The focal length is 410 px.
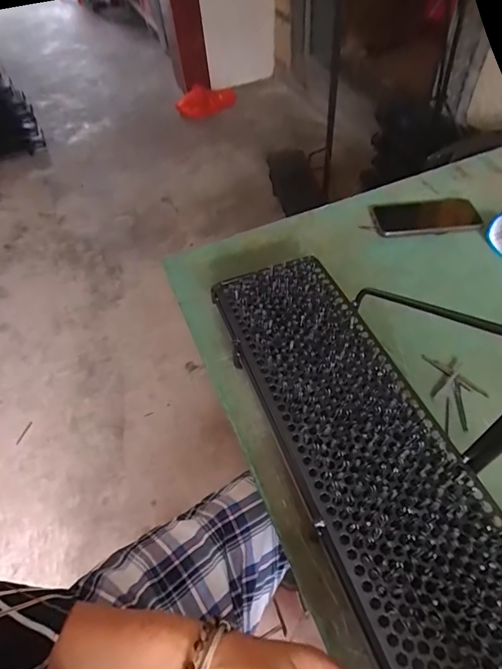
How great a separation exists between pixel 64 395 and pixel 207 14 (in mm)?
2141

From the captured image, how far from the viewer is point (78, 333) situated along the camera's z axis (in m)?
1.50

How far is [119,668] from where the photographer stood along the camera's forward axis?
0.27 metres

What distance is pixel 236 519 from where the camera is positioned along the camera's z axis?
0.48m

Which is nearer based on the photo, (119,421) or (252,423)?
(252,423)

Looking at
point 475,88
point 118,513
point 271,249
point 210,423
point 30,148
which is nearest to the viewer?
point 271,249

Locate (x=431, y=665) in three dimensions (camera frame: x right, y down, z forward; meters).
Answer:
(0.125, 0.229, 0.287)

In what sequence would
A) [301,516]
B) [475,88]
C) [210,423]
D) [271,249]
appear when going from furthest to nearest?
1. [475,88]
2. [210,423]
3. [271,249]
4. [301,516]

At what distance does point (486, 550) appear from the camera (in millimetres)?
320

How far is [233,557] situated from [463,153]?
788 mm

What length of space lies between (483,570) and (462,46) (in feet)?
5.01

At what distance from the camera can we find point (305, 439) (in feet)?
1.28

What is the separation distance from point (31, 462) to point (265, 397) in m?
1.02

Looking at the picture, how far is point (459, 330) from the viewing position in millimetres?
517

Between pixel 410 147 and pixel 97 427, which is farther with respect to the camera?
pixel 410 147

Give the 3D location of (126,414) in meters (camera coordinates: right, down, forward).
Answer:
(-0.365, 0.234, 1.214)

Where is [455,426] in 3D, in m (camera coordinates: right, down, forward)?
(0.233, 0.106, 0.473)

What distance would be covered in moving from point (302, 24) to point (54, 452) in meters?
2.29

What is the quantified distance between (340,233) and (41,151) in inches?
85.73

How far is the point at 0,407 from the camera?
1257 mm

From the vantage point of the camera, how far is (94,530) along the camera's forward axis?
3.313 feet

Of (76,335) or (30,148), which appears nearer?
(76,335)

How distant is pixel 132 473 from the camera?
43.02 inches
